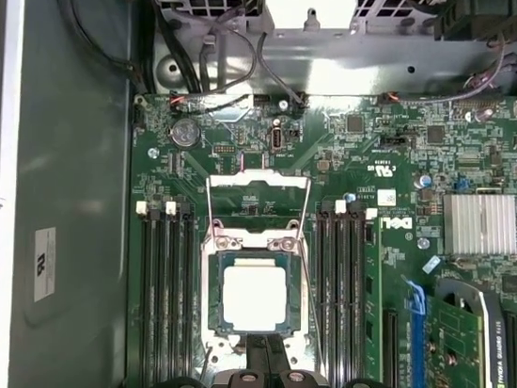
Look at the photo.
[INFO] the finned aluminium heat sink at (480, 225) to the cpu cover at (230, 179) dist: 17 centimetres
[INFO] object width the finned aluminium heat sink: 5 centimetres
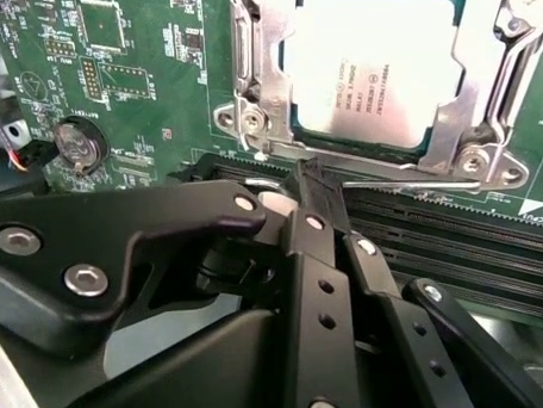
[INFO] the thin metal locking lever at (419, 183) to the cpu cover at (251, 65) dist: 6 centimetres
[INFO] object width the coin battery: 2 centimetres
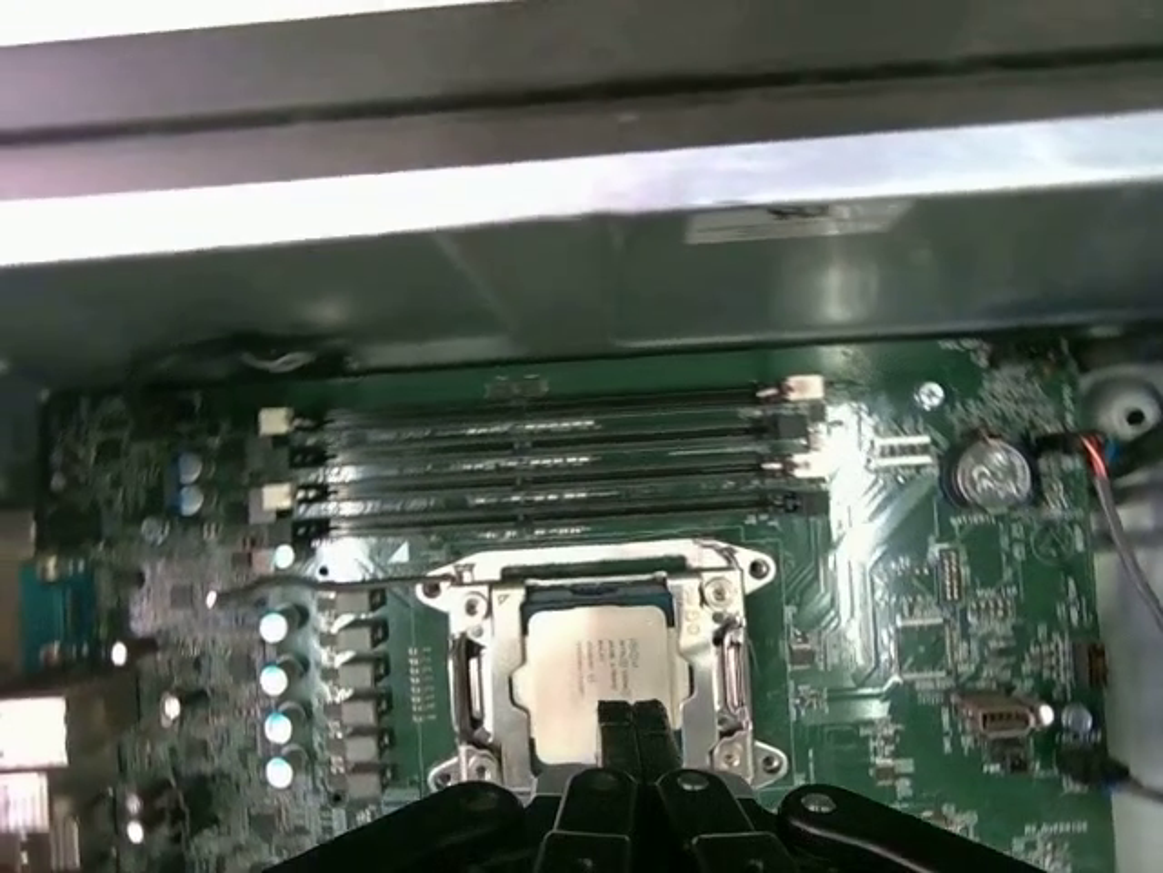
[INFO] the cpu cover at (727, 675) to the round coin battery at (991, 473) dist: 9 centimetres
